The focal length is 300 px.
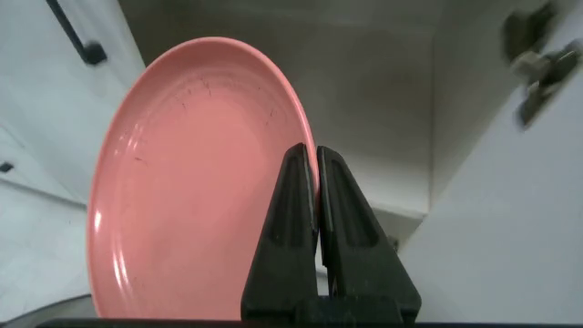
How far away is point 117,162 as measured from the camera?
19.7 cm

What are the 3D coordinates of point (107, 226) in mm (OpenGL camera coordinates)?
(-117, -42, -192)

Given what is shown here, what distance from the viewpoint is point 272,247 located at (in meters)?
0.079

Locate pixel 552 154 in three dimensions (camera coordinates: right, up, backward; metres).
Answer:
(0.172, 0.005, -0.191)

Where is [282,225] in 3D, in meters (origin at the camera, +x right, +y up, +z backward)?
(-0.002, -0.019, -0.087)

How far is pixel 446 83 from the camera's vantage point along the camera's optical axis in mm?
459

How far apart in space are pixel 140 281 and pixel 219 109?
0.116 meters

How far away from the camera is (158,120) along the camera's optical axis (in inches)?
7.46

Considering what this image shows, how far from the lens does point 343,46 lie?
2.314 ft

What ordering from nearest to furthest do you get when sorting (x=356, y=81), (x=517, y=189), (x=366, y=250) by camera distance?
1. (x=366, y=250)
2. (x=517, y=189)
3. (x=356, y=81)

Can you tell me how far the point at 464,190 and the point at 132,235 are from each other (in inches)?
11.90

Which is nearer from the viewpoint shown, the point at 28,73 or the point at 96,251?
the point at 96,251

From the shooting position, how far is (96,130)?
1.505 ft

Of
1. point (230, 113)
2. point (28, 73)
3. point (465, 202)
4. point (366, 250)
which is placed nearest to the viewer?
point (366, 250)

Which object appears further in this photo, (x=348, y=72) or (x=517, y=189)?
(x=348, y=72)

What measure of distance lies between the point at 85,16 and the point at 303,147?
0.314 meters

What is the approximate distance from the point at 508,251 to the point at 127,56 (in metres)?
0.398

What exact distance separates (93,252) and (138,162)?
2.43 inches

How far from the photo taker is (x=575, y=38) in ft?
0.607

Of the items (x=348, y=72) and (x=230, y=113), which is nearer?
(x=230, y=113)

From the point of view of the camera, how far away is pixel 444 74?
0.476 m

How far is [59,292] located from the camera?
769mm

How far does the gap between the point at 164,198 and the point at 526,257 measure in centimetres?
24.6
